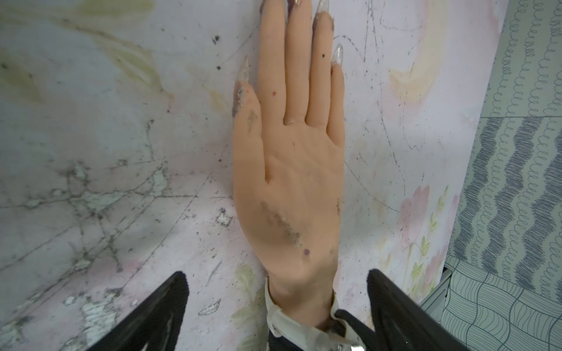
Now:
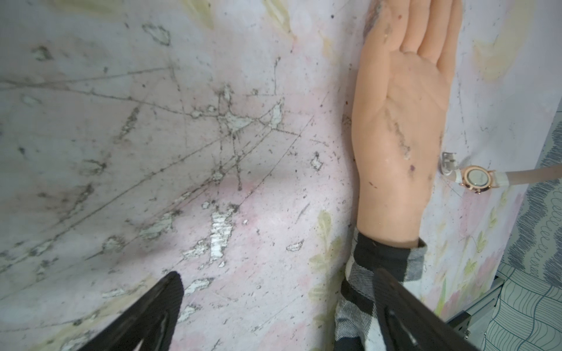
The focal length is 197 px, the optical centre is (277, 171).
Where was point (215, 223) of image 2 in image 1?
[89, 315]
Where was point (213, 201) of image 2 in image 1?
[81, 293]
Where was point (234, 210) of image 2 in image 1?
[115, 294]
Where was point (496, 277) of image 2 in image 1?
[445, 270]
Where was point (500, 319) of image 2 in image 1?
[451, 307]
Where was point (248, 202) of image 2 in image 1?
[135, 281]
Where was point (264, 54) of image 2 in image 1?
[128, 120]
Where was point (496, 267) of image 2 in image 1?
[442, 262]
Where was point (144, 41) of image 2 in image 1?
out of view
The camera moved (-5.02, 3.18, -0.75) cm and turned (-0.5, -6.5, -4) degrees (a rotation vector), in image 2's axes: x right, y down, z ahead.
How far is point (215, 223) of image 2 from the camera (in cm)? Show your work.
In image 1: (89, 315)
Lens distortion: small, but non-square pixels can throw off triangulation
Estimated depth ≈ 11.7 cm
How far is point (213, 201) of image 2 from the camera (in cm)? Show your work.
In image 1: (81, 293)
Lens distortion: small, but non-square pixels can throw off triangulation
Estimated depth ≈ 11.3 cm
